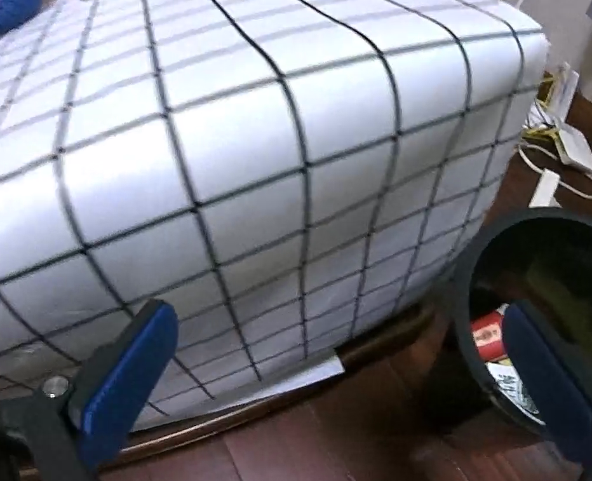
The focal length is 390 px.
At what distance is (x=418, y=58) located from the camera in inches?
5.93

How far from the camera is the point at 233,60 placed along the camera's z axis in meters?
0.151

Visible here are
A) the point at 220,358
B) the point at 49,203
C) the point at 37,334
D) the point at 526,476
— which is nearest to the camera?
the point at 49,203

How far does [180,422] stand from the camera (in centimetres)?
37.6

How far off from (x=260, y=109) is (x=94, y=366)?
0.102 metres

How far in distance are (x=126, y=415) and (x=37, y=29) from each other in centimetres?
33.1

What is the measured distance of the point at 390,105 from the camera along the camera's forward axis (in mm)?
151

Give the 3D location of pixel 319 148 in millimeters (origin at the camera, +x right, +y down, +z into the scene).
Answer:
(9, -36, 149)

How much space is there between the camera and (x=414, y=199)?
0.220 metres

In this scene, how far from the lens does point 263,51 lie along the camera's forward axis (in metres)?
0.154

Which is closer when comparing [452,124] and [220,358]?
[452,124]

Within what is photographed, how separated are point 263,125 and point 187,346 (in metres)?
0.147

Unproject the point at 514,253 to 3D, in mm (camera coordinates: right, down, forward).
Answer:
(230, 19, 367)

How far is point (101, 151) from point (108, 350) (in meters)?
0.074

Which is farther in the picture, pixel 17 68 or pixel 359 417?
pixel 359 417

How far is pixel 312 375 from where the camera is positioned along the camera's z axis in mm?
402

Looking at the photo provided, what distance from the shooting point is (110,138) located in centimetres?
12.7

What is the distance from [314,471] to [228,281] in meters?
0.355

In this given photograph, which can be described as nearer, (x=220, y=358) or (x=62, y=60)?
(x=62, y=60)

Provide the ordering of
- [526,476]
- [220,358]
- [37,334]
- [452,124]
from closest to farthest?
[37,334]
[452,124]
[220,358]
[526,476]

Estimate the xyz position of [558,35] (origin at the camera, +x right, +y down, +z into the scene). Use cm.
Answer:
(68.2, -52.1, 73.6)

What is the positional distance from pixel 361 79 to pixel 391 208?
87 millimetres

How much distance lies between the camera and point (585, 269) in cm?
35.0
